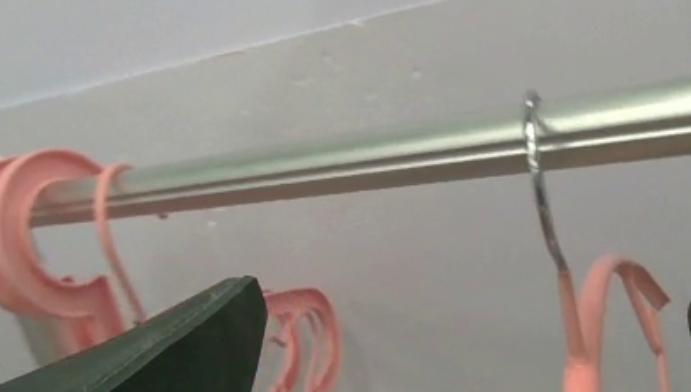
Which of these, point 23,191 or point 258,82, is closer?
point 23,191

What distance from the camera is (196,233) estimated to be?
24.65 inches

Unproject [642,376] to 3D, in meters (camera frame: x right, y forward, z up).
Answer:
(0.263, 0.641, -0.161)

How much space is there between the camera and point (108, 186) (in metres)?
0.325

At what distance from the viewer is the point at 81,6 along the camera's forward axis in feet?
1.956

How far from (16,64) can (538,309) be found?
444mm

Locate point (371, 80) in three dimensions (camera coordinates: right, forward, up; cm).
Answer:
(2.2, 59.2, 8.8)

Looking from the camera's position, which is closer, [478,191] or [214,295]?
[214,295]

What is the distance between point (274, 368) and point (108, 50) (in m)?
0.276

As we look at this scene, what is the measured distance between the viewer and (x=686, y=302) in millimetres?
622

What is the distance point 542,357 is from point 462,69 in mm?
255

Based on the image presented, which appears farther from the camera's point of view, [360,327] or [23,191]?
[360,327]

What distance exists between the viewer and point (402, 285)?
62.9 centimetres

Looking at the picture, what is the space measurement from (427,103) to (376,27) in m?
0.069

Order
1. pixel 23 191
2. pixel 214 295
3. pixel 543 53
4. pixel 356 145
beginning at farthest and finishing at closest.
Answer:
pixel 543 53, pixel 23 191, pixel 356 145, pixel 214 295

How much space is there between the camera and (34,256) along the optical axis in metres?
0.367

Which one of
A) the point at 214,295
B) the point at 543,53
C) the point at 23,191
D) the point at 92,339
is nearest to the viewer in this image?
the point at 214,295

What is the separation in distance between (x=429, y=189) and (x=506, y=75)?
0.359 feet

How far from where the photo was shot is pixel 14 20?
1.974ft

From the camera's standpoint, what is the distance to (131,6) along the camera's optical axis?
1.949 ft

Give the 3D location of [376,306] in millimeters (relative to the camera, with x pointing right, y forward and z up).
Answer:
(28, 634, -91)

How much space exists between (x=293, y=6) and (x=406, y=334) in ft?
0.908

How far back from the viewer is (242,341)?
14.3 centimetres
